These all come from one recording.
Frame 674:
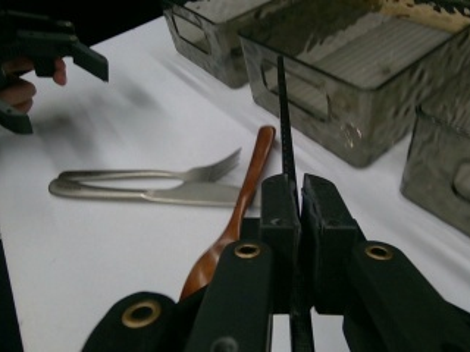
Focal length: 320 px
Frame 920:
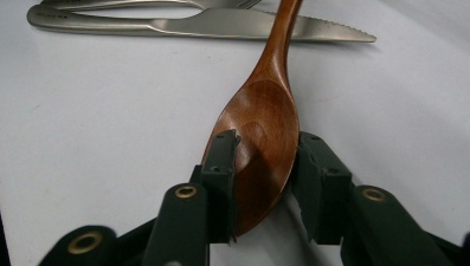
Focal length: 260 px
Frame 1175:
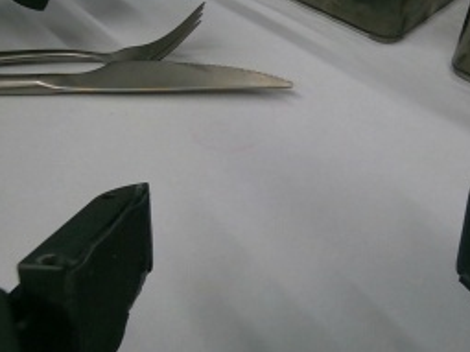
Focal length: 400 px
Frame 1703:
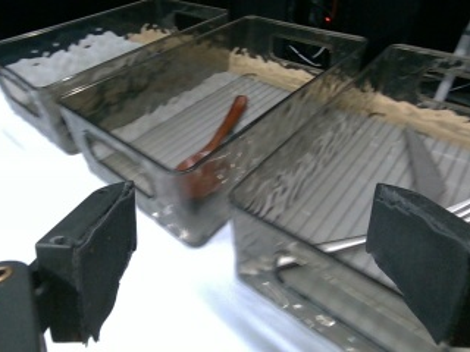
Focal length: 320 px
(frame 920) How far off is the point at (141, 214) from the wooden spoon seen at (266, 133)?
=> around 0.068 m
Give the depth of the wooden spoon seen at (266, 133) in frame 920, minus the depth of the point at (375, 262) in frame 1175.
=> -0.042 m
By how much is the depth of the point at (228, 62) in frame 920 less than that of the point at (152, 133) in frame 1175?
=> 0.041 m
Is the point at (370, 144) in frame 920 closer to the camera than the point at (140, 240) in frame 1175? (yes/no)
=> no
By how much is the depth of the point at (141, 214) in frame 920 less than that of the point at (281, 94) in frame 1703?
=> 0.282 m
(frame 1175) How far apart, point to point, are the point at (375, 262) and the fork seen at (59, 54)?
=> around 0.201 m
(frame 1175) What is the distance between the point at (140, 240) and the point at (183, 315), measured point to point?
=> around 0.054 m
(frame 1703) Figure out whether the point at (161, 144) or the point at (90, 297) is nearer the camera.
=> the point at (90, 297)
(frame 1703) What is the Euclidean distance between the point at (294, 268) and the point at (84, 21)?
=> around 0.425 m
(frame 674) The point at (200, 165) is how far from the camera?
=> around 0.297 m
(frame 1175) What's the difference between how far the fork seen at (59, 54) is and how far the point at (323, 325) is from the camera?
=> around 0.111 m
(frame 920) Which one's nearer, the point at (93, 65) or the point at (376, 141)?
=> the point at (376, 141)
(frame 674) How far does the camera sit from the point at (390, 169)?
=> around 0.243 m
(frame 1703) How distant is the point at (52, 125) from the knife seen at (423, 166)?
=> around 0.348 m
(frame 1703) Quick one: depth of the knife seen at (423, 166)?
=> around 0.292 m
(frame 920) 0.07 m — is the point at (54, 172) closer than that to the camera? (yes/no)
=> no
